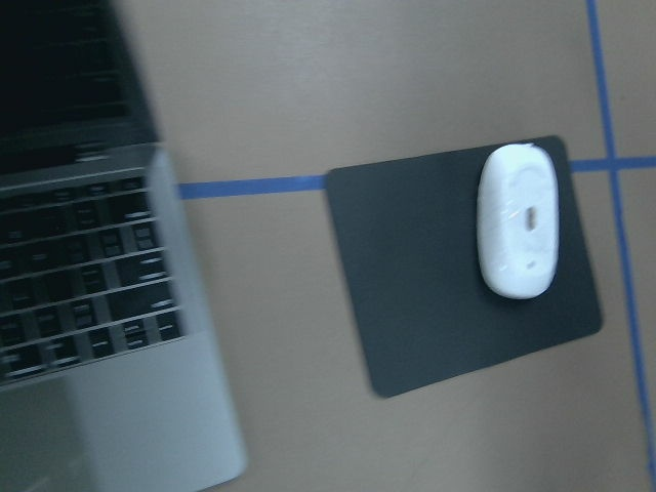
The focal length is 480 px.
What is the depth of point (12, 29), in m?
0.262
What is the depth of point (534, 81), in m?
0.374
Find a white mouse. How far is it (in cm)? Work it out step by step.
Position in the image: (518, 189)
Edges: (517, 145), (517, 298)
Size in pixels = 298 - 145 = 153 px
Real size ≈ 11.0 cm
Depth = focal length × real size / size in pixels = 480 × 11.0 / 153 = 34.5 cm
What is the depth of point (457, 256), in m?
0.350
